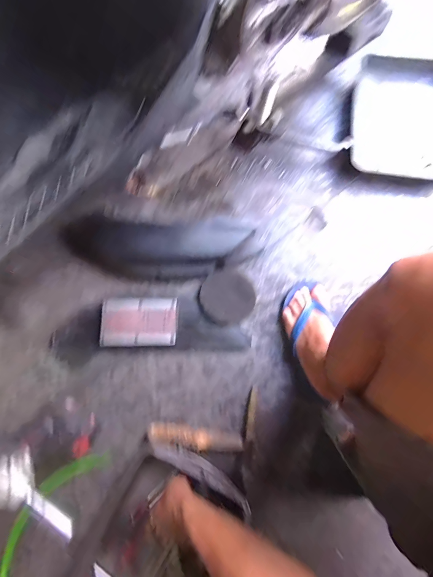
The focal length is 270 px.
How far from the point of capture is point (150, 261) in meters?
0.623

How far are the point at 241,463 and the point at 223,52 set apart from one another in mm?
746

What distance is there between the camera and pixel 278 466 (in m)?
0.557

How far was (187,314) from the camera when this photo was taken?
24.83 inches

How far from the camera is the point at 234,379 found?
606 millimetres

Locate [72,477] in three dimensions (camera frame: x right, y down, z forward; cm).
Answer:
(-30.9, 40.6, 58.8)

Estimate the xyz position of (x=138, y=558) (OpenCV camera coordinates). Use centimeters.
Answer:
(-15.5, 53.5, 54.1)

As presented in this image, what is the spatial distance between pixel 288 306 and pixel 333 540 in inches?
18.69

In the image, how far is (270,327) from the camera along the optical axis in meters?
0.628

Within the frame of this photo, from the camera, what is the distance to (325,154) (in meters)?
0.672

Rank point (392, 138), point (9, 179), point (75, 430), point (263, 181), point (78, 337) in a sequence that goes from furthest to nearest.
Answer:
1. point (392, 138)
2. point (263, 181)
3. point (78, 337)
4. point (75, 430)
5. point (9, 179)

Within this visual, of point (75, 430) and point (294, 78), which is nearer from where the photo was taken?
point (75, 430)

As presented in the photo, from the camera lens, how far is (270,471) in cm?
55.3

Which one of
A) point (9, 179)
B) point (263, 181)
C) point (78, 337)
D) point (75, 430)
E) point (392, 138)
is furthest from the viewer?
point (392, 138)

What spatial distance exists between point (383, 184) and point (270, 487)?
0.717 metres

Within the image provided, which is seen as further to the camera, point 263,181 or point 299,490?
point 263,181

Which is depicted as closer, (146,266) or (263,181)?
(146,266)

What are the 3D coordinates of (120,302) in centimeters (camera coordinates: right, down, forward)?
(-21.6, 3.2, 61.8)

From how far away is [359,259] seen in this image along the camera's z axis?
0.681m

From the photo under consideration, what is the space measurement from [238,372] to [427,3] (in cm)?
125.2

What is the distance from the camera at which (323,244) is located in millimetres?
676

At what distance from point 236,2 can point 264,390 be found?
65.2cm

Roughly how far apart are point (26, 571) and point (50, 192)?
766mm
